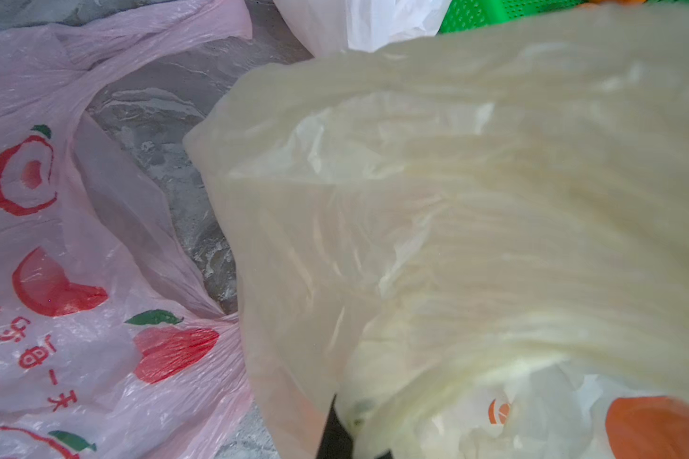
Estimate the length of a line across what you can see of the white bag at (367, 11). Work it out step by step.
Real size ≈ 12.6 cm
Edges: (280, 11), (446, 11)
Size in pixels = 446 - 280 = 166 px
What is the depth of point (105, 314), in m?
0.22
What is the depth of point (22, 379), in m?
0.19
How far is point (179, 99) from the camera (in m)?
0.27
